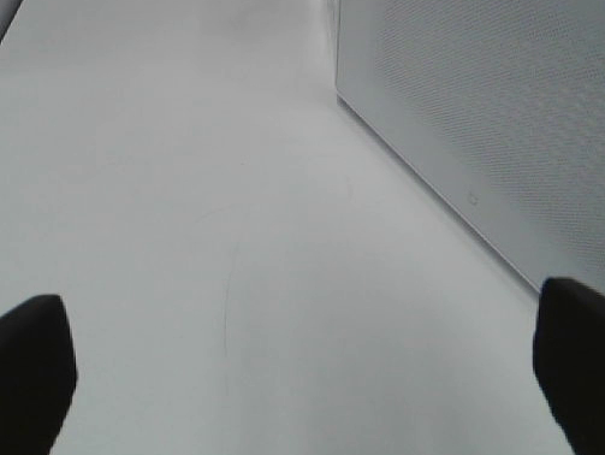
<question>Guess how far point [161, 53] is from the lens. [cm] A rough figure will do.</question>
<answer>60 cm</answer>
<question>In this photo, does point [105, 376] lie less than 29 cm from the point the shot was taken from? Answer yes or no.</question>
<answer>No</answer>
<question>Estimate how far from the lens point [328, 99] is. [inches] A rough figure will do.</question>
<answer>22 in</answer>
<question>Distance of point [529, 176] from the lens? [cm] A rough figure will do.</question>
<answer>37 cm</answer>
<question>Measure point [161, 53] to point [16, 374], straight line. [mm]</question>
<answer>550 mm</answer>
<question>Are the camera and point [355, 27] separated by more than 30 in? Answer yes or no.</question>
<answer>No</answer>
